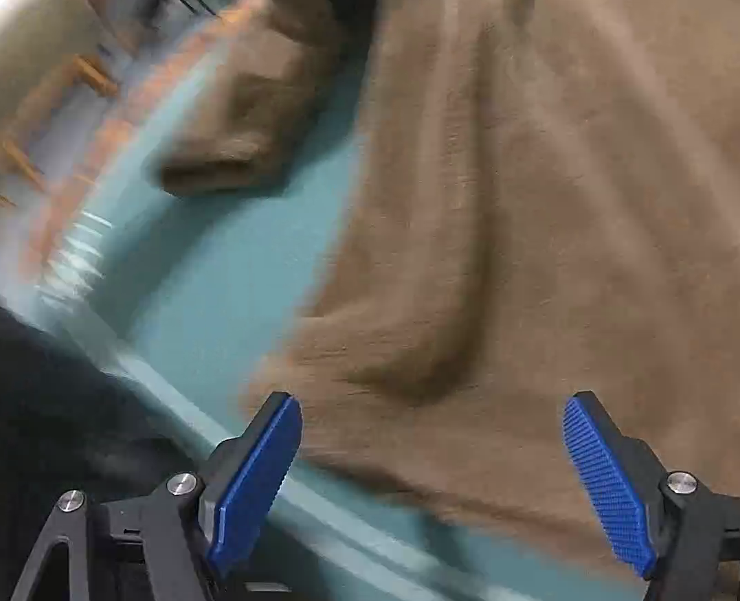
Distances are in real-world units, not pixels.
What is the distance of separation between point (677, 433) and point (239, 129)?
0.33 m

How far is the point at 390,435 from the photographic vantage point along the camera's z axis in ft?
0.60

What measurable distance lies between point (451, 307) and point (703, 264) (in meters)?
0.12

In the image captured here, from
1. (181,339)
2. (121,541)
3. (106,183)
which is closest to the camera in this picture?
(121,541)

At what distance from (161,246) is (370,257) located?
19.3cm

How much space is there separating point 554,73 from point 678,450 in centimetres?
22.4

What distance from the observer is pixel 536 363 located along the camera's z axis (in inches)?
6.80

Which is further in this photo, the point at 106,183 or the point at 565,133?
the point at 106,183

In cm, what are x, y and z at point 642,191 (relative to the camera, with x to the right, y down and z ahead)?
(13.3, -5.4, 17.3)

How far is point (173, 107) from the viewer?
40.1 cm

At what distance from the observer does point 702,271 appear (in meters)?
0.15

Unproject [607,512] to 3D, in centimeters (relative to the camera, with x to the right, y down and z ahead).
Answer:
(4.9, 4.7, 7.3)

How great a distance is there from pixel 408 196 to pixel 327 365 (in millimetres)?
95

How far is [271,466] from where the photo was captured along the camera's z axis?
93 mm

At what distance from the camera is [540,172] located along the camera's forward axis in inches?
7.74

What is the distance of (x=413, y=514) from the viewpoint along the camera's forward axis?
0.17m

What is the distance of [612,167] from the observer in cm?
18.3

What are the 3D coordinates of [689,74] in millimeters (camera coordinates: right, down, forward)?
(198, -145, 185)

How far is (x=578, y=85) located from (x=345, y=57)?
0.21 metres

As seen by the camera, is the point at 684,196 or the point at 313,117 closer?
the point at 684,196

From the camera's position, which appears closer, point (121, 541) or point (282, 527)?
point (121, 541)

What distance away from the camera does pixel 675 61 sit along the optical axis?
0.19m

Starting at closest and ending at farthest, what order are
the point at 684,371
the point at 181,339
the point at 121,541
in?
the point at 121,541
the point at 684,371
the point at 181,339
